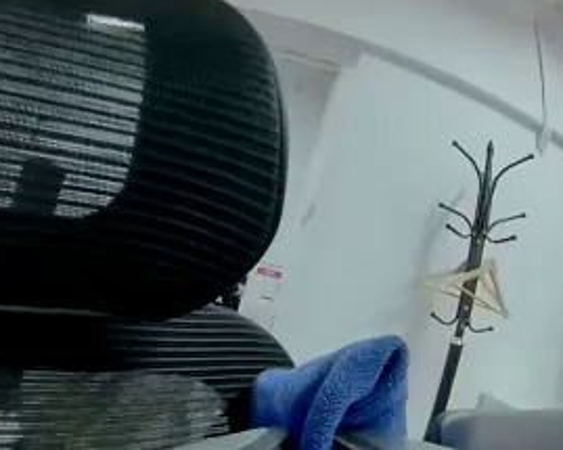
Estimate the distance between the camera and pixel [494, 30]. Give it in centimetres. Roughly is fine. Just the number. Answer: 142
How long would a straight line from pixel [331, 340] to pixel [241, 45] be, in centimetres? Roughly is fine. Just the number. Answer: 118
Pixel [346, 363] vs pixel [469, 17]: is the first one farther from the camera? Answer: No.
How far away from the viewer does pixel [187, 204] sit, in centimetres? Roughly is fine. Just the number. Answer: 10
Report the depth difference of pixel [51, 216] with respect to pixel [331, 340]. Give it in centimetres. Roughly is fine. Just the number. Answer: -107
